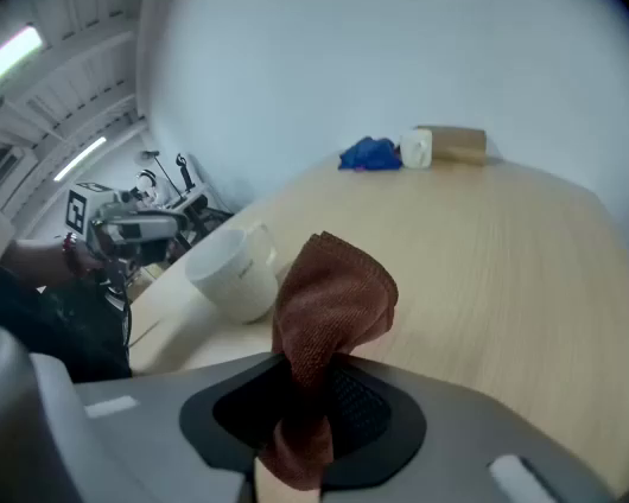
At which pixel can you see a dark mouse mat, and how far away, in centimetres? I can't answer that: there isn't a dark mouse mat in the photo.
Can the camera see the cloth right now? Yes.
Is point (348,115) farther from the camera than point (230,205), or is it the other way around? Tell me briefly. Probably point (230,205).
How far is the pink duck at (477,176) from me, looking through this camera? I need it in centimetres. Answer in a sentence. I don't see a pink duck.
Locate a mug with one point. (232,274)
